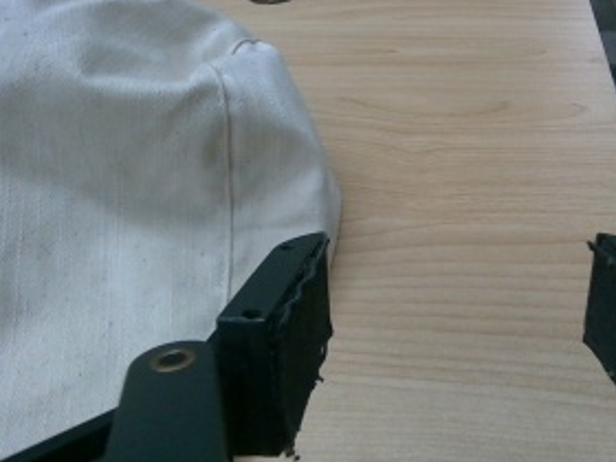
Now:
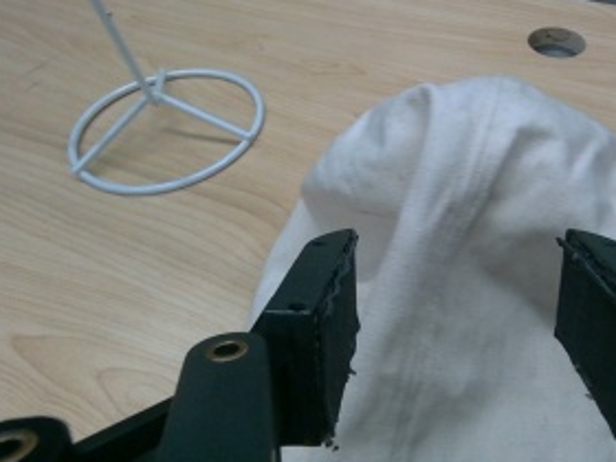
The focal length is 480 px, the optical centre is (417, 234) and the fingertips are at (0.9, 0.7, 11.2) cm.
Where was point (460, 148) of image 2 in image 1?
out of view
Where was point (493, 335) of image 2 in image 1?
[25, 239]
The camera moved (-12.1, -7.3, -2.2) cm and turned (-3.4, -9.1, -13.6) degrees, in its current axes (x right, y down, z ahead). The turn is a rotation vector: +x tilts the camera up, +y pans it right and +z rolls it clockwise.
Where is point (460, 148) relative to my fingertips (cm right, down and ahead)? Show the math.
Match in image 1: out of view, so can't triangulate
Depth by eye ≈ 16.1 cm
Right of the camera = (x - centre x) × depth / focal length = (460 - 417) × 16.1 / 480 = 1.4 cm
Down from the camera = (y - centre y) × depth / focal length = (148 - 234) × 16.1 / 480 = -2.9 cm
Offset = (right, down, depth) - fingertips = (1.4, -2.9, 16.1) - (0.9, 0.7, 11.2) = (0.5, -3.6, 4.9) cm
Between the fingers? no
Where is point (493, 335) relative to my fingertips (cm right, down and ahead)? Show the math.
Match in image 1: (25, 239)
Lens distortion: small
Corrected for the turn = (25, 239) rotated by (3.4, 9.1, 13.6) degrees = (148, 137)
Disparity in x = 148 - 493 = -345 px
Pixels from centre = 148 - 417 = -269 px
Depth = (focal length × move right - pixels from centre × move ahead) / disparity = (480 × (-12.1) - (-269) × (-2.2)) / (-345) = (-5808 - 591.8) / (-345) = -6399.8 / (-345) = 18.6 cm
Right of the camera = (x - centre x) × depth / focal length = (493 - 417) × 18.6 / 480 = 2.9 cm
Down from the camera = (y - centre y) × depth / focal length = (335 - 234) × 18.6 / 480 = 3.9 cm
Offset = (right, down, depth) - fingertips = (2.9, 3.9, 18.6) - (0.9, 0.7, 11.2) = (2.0, 3.2, 7.4) cm
Between the fingers? no
